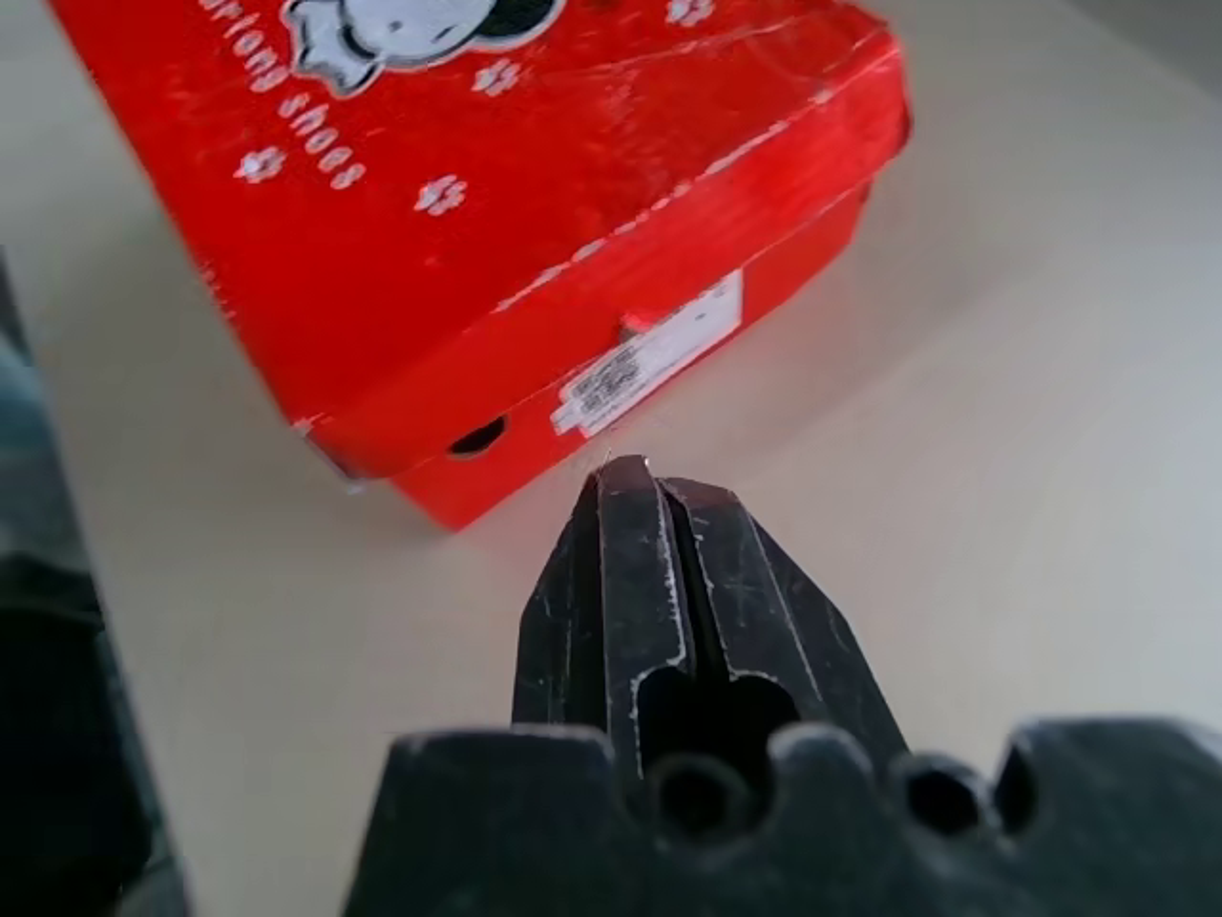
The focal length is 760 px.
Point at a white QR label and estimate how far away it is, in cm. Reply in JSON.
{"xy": [621, 381], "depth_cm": 18.8}
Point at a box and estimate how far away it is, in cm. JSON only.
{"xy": [468, 220], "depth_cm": 15.1}
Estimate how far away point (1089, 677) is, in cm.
16.7
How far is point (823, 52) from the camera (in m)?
0.152
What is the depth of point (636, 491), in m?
0.081
